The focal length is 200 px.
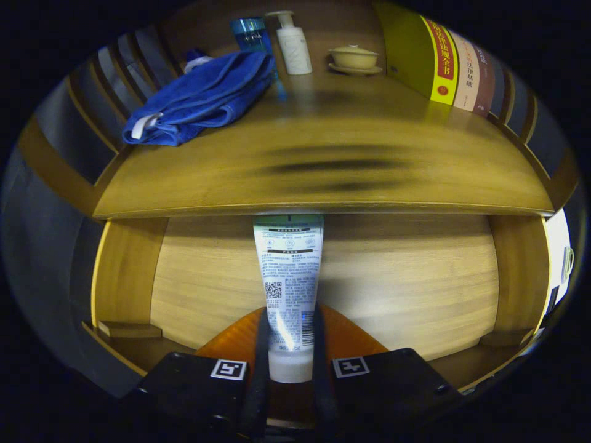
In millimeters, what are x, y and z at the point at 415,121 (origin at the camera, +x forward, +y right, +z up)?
(156, 125, 120)

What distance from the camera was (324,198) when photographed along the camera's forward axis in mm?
126

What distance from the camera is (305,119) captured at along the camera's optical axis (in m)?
0.17

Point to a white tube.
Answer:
(289,276)

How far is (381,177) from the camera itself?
127 mm

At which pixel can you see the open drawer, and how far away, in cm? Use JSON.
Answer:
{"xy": [402, 289], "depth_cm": 20.1}

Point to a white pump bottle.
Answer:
(293,46)

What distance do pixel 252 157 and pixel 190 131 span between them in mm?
95

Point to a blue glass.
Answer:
[250, 32]

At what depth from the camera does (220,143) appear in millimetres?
172

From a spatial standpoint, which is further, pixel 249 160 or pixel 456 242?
pixel 456 242

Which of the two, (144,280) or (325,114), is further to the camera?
(144,280)

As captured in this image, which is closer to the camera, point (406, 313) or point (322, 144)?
point (322, 144)

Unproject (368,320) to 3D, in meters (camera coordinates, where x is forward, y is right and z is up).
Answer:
(0.190, 0.083, -0.127)

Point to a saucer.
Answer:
[356,71]

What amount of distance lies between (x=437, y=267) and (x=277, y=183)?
0.747 ft

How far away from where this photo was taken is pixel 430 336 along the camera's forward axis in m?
0.17

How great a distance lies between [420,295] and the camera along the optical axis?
0.19 m

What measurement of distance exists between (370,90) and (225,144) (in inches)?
8.12

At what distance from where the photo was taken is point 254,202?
133mm

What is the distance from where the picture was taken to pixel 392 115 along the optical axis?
0.16 m

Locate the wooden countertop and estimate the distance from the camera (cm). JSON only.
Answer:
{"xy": [322, 166], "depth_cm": 13.9}

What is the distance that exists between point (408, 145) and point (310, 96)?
0.467ft
